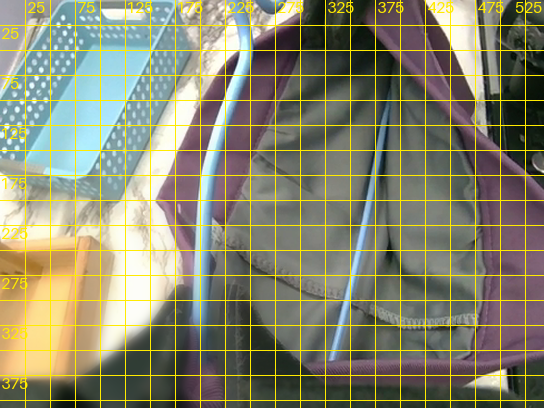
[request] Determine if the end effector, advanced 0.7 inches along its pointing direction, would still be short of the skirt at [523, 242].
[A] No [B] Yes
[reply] B
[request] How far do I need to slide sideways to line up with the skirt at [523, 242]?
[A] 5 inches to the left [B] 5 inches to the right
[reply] B
